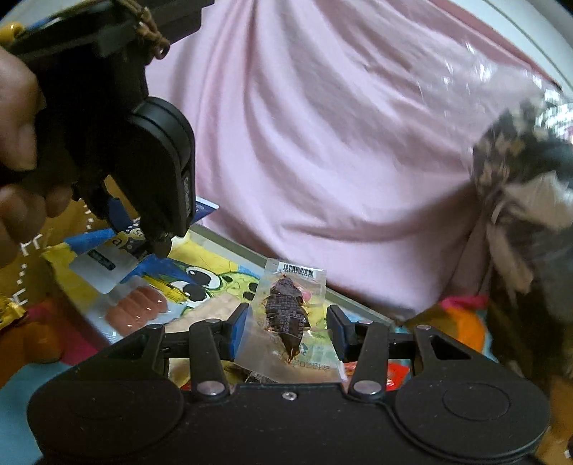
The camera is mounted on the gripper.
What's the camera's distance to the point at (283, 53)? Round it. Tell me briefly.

43 centimeters from the camera.

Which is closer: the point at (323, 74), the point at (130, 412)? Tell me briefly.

That's the point at (130, 412).

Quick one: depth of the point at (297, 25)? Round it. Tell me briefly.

Approximately 42 centimeters.

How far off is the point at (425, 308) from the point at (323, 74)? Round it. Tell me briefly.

Around 47 centimeters, point to point.

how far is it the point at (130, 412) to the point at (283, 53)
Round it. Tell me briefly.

Looks like 57 centimeters.

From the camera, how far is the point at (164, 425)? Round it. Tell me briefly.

4 centimeters, roughly.

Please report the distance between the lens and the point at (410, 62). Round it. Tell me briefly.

43 centimeters, roughly.

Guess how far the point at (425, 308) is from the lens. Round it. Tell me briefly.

Maybe 41 centimeters.

